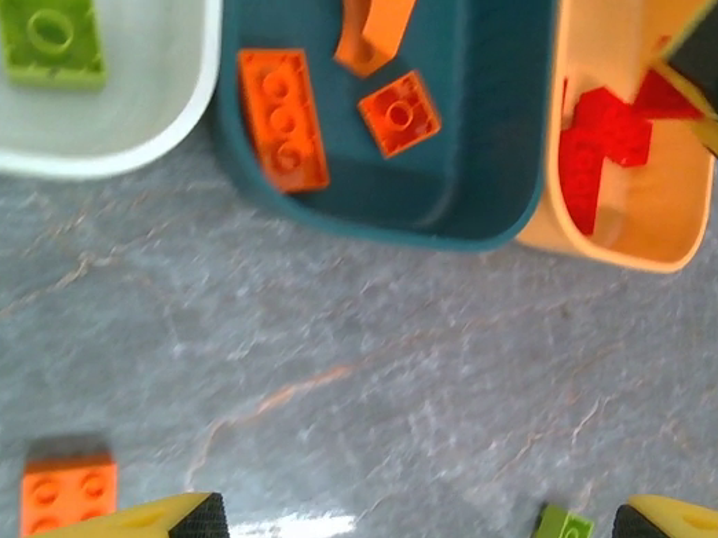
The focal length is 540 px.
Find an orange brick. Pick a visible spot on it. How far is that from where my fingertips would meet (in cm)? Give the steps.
Where the fingertips would meet: at (419, 519), depth ≈ 9.4 cm
Orange brick: at (274, 76), depth ≈ 25.0 cm
Forward = object depth - fingertip depth = 25.0 - 9.4 = 15.6 cm
Right of the fingertips ≈ -6.6 cm
Down from the fingertips ≈ -14.8 cm
Total distance = √(forward² + right² + down²) = √(15.6² + (-6.6)² + (-14.8)²) = 22.5 cm
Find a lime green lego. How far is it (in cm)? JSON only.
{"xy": [561, 534], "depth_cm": 37.6}
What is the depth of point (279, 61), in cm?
25.1
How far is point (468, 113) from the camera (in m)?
0.317
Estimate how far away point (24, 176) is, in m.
0.213
